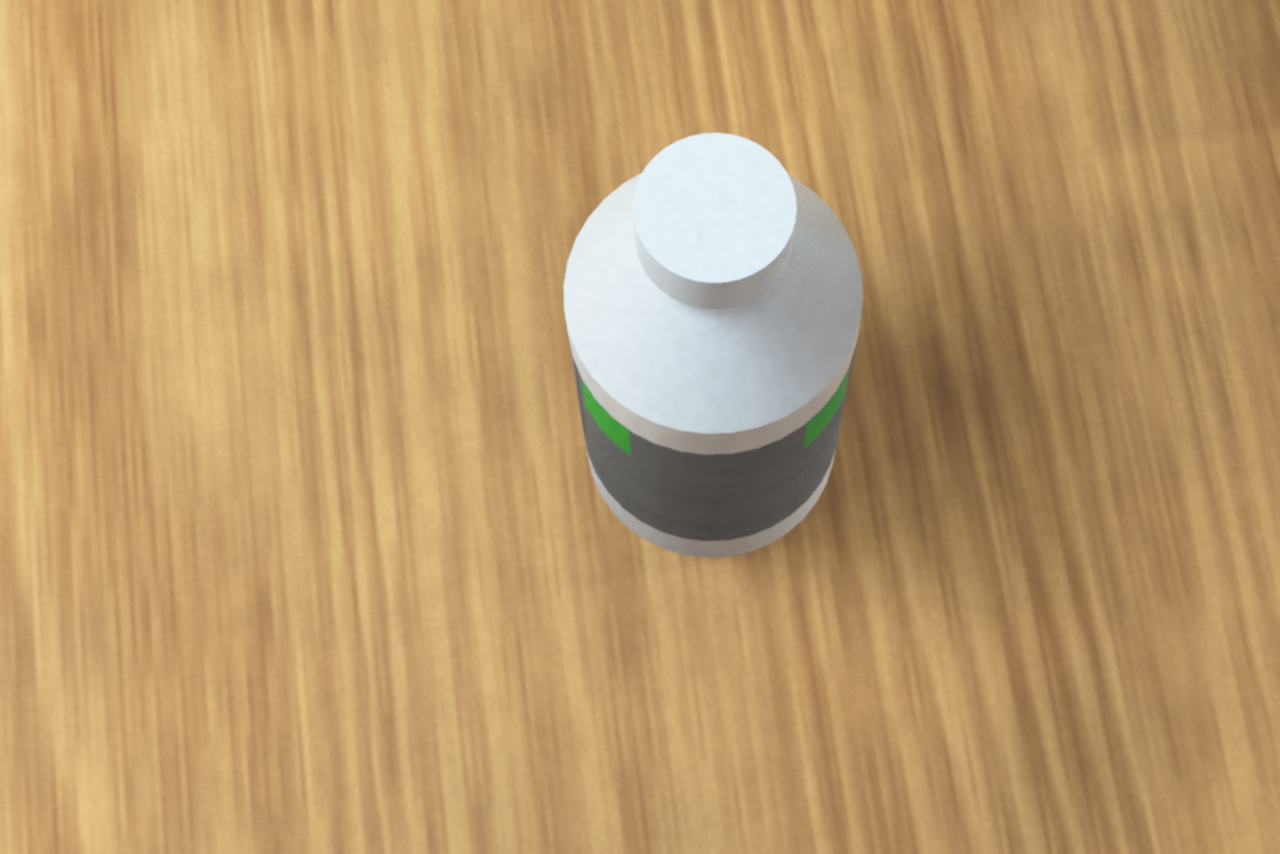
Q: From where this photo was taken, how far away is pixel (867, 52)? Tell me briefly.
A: It's 55.4 centimeters away.
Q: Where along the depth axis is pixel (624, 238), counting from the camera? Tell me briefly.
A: 41.7 centimeters, roughly.
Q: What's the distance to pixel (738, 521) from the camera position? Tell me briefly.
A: Approximately 48.5 centimeters.
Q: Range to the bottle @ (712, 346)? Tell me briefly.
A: Depth: 41.1 centimeters.
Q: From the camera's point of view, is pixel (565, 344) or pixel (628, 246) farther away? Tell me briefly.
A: Pixel (565, 344) is deeper.
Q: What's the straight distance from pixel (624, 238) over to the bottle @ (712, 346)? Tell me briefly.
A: 2.8 centimeters or so.
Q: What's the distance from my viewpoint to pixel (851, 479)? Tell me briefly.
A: Close to 51.8 centimeters.
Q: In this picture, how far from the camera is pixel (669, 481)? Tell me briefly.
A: It's 45.9 centimeters away.
